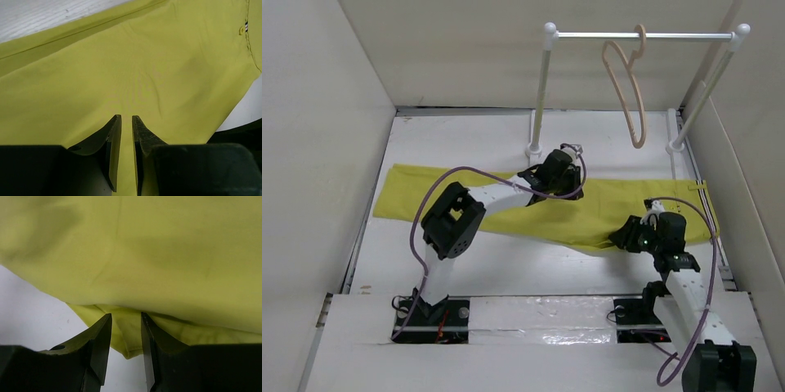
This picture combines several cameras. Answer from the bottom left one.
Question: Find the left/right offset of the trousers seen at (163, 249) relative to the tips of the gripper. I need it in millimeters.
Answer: 33 millimeters to the right.

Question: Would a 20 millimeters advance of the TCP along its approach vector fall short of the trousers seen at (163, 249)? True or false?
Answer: True.

